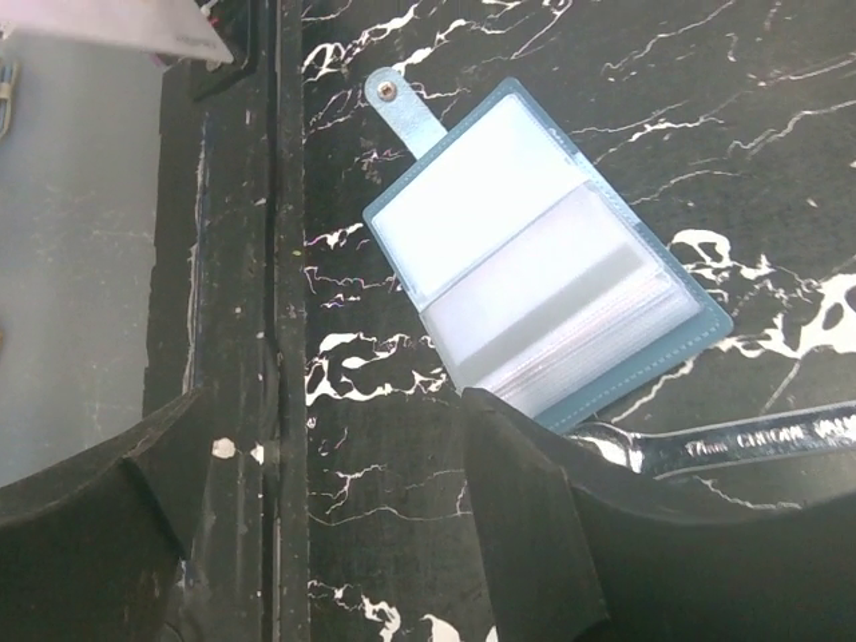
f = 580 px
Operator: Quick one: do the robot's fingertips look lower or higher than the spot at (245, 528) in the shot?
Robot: higher
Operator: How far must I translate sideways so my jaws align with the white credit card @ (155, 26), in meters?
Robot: 0.047 meters to the left
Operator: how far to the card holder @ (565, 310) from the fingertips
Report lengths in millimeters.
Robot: approx. 126 millimeters
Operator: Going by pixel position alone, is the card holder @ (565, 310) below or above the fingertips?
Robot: above
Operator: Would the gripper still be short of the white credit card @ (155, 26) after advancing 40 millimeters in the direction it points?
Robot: yes
